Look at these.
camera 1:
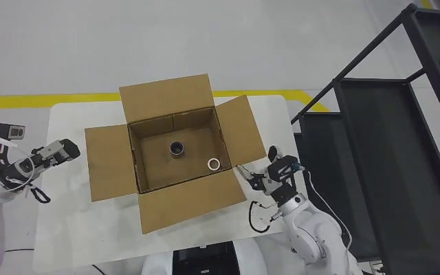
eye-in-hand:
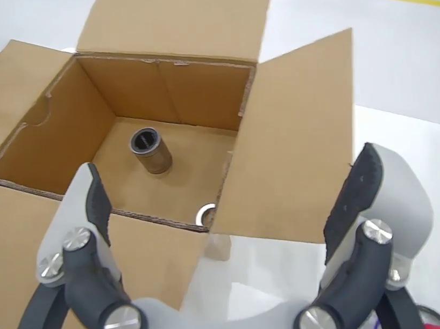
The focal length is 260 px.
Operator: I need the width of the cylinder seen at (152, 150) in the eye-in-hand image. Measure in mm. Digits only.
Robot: 47
